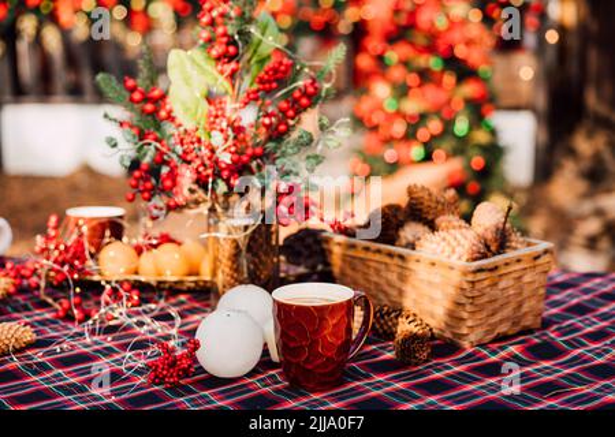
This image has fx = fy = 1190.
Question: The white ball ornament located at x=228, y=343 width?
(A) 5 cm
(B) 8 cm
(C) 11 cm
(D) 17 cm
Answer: B

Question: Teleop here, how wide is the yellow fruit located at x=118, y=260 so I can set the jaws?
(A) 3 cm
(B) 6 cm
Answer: B

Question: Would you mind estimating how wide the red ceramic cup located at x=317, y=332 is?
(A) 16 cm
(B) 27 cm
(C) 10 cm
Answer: C

